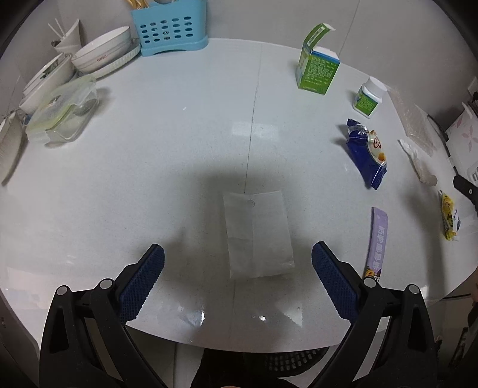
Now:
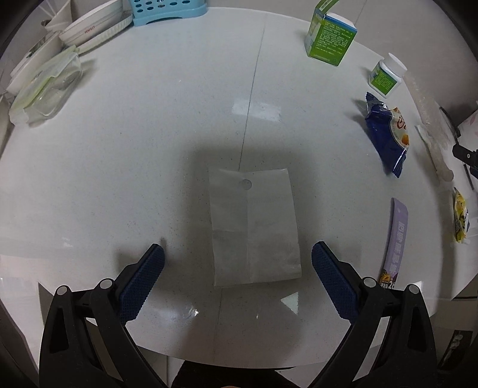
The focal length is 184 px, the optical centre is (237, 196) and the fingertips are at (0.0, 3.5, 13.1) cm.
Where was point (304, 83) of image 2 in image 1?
[295, 116]
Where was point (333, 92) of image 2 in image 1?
[319, 121]
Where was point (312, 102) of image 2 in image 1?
[301, 132]
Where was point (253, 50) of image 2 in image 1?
[251, 84]
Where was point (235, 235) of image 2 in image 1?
[244, 241]
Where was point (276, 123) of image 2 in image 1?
[271, 153]
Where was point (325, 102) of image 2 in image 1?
[312, 131]
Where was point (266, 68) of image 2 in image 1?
[262, 104]
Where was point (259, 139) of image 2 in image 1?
[259, 167]
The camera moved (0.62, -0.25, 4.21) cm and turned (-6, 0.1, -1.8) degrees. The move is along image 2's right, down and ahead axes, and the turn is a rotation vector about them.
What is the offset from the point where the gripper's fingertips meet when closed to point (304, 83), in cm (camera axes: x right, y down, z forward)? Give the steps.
Match in image 1: (295, 116)
Lens distortion: too large to triangulate
Depth by eye ≈ 16.5 cm
Right of the camera ≈ 7.4 cm
Down from the camera ≈ -12.4 cm
From the fingertips = (right, down, depth) − fingertips = (7.4, -12.4, 16.5) − (0.0, 3.5, 13.1) = (7.4, -15.9, 3.4) cm
Between the fingers? no
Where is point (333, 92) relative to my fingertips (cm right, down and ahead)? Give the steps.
Match in image 1: (319, 121)
Lens distortion: too large to triangulate
Depth by eye ≈ 16.7 cm
Right of the camera ≈ 11.1 cm
Down from the camera ≈ -12.1 cm
From the fingertips = (right, down, depth) − fingertips = (11.1, -12.1, 16.7) − (0.0, 3.5, 13.1) = (11.1, -15.6, 3.6) cm
Between the fingers? no
